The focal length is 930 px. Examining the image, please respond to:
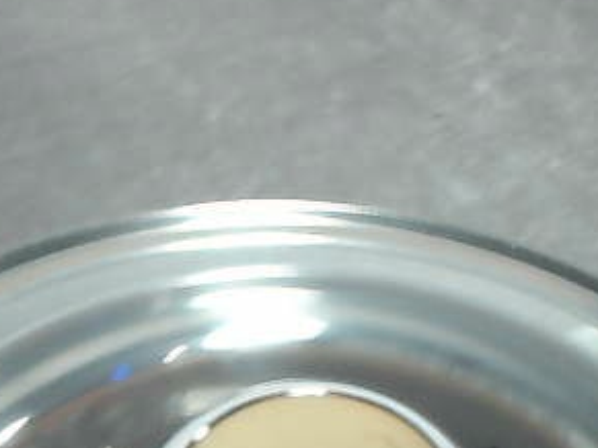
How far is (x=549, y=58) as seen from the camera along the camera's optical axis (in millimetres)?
568

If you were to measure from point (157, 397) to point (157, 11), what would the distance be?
0.428 meters

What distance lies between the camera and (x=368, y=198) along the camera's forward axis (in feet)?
1.583

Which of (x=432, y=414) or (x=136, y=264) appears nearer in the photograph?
(x=432, y=414)

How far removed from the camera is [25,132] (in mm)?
502

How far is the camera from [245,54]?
1.825 feet

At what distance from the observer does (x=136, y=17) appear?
22.62 inches

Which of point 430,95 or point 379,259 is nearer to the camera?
point 379,259

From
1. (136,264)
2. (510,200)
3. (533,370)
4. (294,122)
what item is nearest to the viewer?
(533,370)

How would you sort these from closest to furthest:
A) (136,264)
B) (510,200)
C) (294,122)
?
1. (136,264)
2. (510,200)
3. (294,122)

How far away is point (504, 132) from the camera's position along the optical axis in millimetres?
521

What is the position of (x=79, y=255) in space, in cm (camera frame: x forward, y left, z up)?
(20.8, 4.9, -0.7)

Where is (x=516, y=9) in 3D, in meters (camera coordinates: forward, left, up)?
(0.601, -0.138, 0.135)

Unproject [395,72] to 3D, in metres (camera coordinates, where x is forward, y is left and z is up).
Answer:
(0.552, -0.056, 0.088)

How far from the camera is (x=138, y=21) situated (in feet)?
1.879

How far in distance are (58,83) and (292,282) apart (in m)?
0.366

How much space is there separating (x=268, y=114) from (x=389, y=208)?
0.093 meters

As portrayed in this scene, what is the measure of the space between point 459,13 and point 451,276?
42.8 cm

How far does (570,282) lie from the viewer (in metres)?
0.198

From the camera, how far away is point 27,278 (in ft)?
0.663

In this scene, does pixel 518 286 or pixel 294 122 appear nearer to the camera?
pixel 518 286

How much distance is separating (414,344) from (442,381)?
10 millimetres
